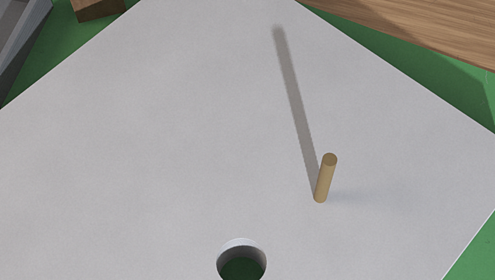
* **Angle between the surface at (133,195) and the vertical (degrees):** 90°
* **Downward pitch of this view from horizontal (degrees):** 61°
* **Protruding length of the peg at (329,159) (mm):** 38 millimeters
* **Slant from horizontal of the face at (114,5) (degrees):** 90°
